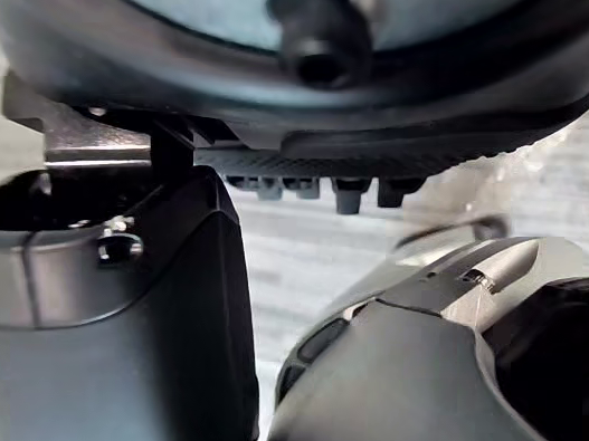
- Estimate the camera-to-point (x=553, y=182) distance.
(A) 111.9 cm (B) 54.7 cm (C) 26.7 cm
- B
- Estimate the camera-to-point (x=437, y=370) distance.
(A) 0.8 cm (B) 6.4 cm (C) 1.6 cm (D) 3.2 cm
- B
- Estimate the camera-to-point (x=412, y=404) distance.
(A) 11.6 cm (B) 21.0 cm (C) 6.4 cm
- C
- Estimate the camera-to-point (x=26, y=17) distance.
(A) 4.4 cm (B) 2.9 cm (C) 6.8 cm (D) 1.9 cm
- A
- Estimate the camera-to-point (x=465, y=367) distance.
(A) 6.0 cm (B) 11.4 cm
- A
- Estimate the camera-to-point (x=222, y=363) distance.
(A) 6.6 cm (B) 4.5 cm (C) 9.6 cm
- A
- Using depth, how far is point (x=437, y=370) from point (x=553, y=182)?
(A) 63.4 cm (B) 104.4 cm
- A
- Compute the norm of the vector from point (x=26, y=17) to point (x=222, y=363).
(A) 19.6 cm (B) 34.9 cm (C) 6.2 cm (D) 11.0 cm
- C
